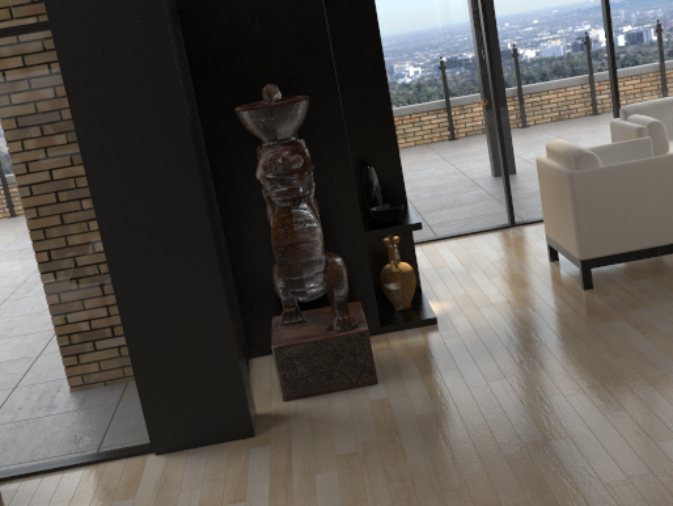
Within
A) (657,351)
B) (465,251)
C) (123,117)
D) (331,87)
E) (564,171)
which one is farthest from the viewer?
(465,251)

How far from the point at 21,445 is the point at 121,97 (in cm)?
175

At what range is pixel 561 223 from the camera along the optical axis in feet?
24.6

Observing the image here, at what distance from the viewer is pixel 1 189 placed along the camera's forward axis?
543 centimetres

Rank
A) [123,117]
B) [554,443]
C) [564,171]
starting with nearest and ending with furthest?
[554,443]
[123,117]
[564,171]

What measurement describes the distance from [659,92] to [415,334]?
12.6ft

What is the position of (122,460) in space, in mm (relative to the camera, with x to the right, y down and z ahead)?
(-1036, 1007, 5610)

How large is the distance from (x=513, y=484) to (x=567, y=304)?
8.59 feet

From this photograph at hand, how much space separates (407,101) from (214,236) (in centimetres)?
424

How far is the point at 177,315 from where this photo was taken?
5.47 m

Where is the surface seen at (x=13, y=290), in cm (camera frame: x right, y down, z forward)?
(-150, 18, 552)

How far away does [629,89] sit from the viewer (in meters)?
9.46

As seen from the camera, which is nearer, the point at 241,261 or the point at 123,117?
the point at 123,117

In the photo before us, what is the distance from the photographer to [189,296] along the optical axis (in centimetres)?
546

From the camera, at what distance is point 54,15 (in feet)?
17.1

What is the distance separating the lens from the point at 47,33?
17.4ft

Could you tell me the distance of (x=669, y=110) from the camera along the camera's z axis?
915cm

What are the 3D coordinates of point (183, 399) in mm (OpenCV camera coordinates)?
(-728, 700, 5546)

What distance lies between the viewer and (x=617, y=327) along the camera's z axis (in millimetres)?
6303

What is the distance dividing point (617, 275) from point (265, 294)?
2.29 m

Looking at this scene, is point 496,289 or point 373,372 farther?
point 496,289

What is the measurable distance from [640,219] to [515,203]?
2519 mm

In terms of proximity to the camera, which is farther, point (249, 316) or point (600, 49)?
point (600, 49)
